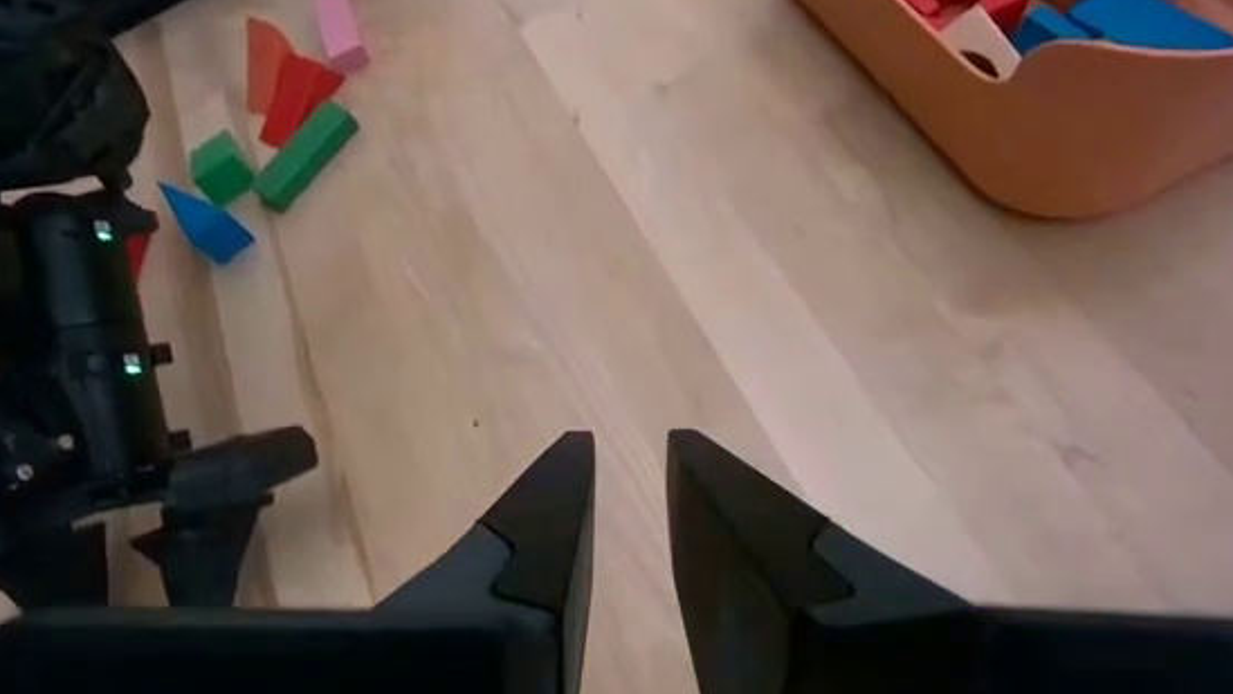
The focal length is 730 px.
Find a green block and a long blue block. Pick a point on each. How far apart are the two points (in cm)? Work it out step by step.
Green block: at (281, 180), depth: about 43.9 cm
Long blue block: at (218, 234), depth: about 42.5 cm
Offset across the image: about 4.7 cm
Depth offset = 43.9 - 42.5 = 1.4 cm
Total distance = sqrt(offset across the image^2 + depth offset^2) = sqrt(4.7^2 + 1.4^2) = 4.9 cm
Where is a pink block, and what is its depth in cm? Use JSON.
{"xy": [346, 57], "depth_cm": 47.8}
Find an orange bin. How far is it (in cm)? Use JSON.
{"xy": [1072, 138], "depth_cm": 26.9}
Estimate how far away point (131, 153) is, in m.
0.325
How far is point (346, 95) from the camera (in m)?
0.479
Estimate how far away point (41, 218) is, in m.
0.295
